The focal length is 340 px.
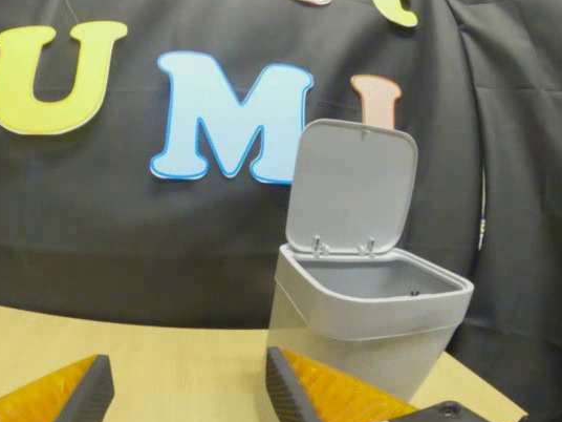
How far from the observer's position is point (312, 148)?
0.49 metres

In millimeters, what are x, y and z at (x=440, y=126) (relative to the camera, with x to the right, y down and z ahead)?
(544, -296, 985)

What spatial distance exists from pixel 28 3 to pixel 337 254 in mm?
993

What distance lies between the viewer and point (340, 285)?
1.783 feet

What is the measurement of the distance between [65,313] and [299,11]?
111.2cm

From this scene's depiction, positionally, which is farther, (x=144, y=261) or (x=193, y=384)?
(x=144, y=261)

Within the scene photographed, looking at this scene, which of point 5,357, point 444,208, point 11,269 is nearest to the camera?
point 5,357

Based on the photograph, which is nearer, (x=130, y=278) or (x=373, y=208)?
(x=373, y=208)

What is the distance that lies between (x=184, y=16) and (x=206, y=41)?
3.95 inches

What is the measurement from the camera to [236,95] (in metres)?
0.75

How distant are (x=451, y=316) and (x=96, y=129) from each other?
30.14 inches

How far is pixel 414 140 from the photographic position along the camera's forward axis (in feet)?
3.13

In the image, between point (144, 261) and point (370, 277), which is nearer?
point (370, 277)

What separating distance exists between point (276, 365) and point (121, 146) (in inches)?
26.81

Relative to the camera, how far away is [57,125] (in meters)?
0.61

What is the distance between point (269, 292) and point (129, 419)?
0.50 meters

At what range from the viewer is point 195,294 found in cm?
77.2

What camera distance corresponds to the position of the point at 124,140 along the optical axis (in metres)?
0.67

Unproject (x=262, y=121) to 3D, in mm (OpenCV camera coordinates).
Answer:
(-35, -239, 771)

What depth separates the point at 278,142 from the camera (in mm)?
791

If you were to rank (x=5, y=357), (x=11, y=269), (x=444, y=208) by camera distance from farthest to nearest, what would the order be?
1. (x=444, y=208)
2. (x=11, y=269)
3. (x=5, y=357)

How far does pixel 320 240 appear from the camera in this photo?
0.53 m

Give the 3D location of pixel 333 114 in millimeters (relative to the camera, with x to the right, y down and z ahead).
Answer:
(152, -280, 853)
